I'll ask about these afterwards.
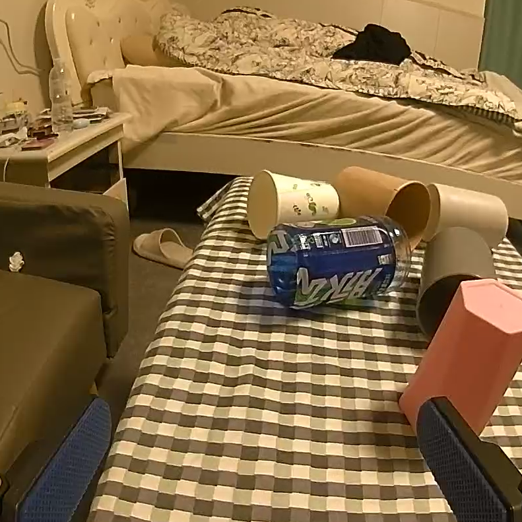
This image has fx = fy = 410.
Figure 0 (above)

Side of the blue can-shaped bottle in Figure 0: right.
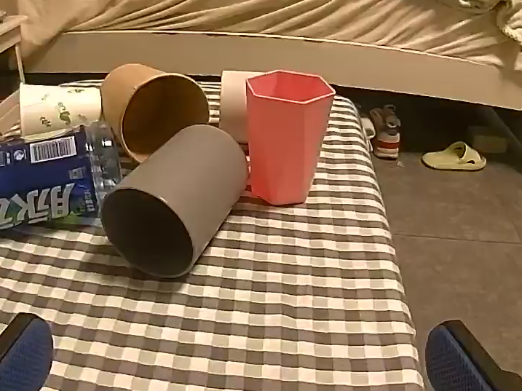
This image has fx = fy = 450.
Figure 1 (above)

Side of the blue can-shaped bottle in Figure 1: left.
